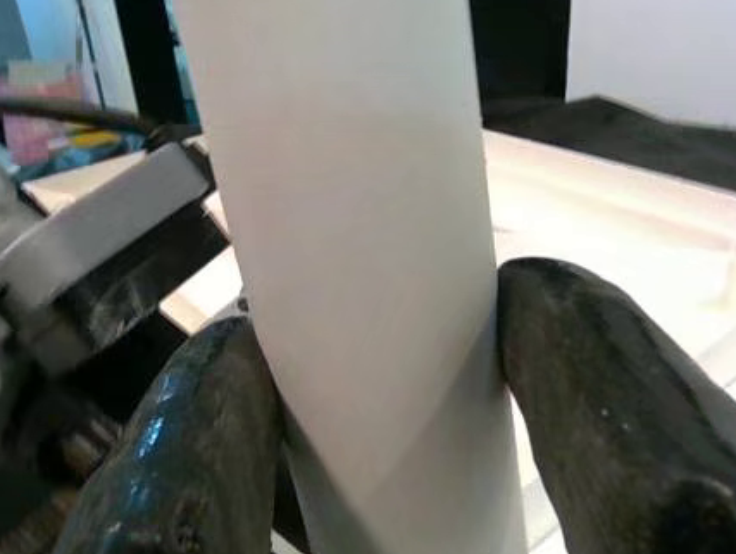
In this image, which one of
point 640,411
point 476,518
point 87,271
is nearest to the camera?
point 640,411

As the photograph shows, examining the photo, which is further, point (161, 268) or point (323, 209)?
point (161, 268)

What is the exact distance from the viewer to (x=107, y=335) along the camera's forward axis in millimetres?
140

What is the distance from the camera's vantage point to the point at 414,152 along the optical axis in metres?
0.076

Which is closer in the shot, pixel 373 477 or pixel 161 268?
pixel 373 477

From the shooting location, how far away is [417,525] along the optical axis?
0.091 meters

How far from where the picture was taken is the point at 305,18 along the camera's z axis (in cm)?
7.0

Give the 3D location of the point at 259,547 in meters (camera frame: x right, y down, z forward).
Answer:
(-0.012, 0.030, 0.078)

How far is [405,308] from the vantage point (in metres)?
0.080

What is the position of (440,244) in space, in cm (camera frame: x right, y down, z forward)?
(0.8, -0.4, 8.0)

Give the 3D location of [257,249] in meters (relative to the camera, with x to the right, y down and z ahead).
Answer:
(-0.013, -0.003, 0.081)

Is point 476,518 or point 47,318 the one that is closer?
point 476,518

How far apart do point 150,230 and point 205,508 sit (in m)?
0.083

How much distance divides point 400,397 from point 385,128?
1.24 inches

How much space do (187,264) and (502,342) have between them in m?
0.076

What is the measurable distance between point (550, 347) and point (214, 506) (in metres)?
0.039

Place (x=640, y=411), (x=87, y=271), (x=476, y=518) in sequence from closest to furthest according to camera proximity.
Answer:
(x=640, y=411) < (x=476, y=518) < (x=87, y=271)

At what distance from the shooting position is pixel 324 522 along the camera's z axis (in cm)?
9.5

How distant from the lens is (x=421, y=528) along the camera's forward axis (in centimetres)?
9.1

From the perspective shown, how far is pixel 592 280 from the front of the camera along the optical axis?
83 mm

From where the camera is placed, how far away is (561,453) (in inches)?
2.97
